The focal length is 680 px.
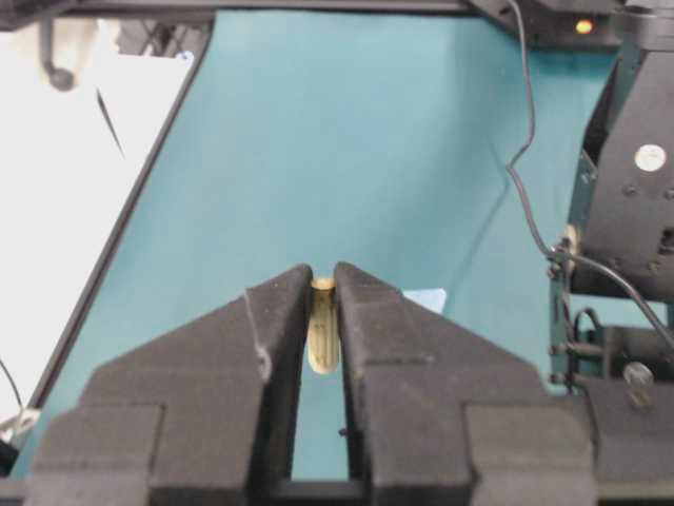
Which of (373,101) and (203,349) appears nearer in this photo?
(203,349)

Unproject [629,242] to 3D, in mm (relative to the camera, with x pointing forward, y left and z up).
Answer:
(266, -116, 8)

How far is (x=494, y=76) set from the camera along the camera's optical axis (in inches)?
21.09

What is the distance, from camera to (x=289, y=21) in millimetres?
604

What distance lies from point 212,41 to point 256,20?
0.045 meters

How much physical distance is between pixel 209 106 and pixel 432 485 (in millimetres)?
509

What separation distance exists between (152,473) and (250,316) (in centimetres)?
3.9

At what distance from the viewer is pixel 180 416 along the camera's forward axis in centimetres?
7.9

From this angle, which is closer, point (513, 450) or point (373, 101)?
point (513, 450)

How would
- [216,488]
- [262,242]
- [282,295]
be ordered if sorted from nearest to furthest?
1. [216,488]
2. [282,295]
3. [262,242]

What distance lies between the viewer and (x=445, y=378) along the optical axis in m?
0.086

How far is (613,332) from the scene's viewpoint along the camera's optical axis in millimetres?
256

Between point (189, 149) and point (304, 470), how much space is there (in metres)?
0.270

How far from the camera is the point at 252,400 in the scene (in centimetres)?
8.4

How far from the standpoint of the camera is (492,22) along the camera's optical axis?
0.557 metres

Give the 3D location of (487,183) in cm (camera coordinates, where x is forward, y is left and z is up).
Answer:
(47.3, -10.7, 5.4)

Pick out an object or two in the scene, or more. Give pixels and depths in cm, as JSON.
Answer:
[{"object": "rod", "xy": [321, 328], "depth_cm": 15.2}]

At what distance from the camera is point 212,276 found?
0.451m
